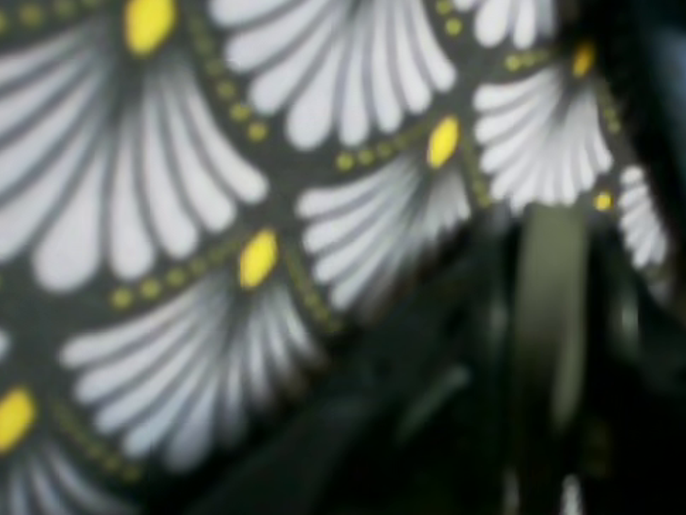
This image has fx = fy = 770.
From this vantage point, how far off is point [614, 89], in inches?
Roughly 4.5 in.

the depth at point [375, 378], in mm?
87 mm, roughly.

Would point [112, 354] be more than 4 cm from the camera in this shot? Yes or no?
yes

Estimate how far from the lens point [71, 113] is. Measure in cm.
About 7.5 cm.

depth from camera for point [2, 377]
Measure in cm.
Point [2, 377] sits about 7.9 cm away.

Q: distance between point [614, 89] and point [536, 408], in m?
It's about 0.052 m.

